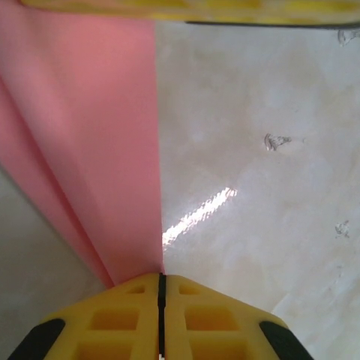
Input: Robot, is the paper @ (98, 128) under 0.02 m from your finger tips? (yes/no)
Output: no
